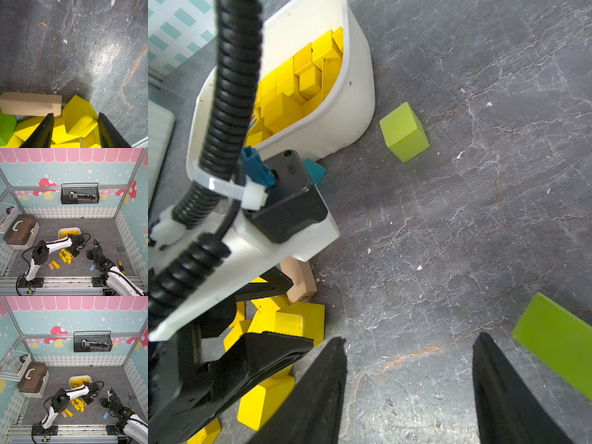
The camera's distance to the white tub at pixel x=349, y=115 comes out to nine inches.
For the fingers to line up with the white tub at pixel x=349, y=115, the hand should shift two inches to the left.
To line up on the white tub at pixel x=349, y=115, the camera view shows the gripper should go up.
